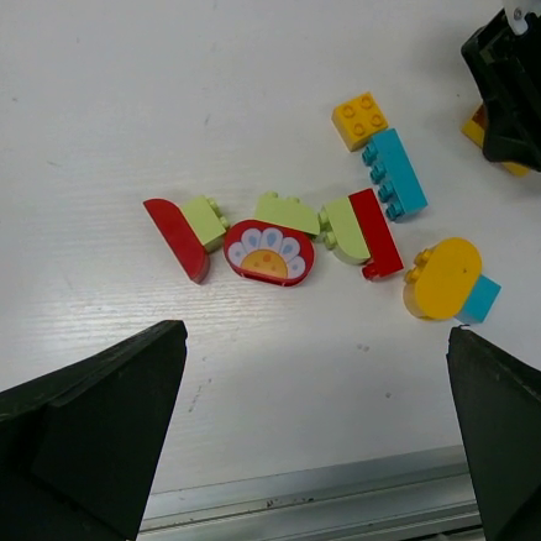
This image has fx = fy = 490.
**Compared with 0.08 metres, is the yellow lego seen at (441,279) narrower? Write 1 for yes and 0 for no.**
1

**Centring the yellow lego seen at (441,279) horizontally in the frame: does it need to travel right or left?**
left

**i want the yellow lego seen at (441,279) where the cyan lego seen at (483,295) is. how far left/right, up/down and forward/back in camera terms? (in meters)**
right: 0.03 metres, down: 0.01 metres, forward: 0.00 metres

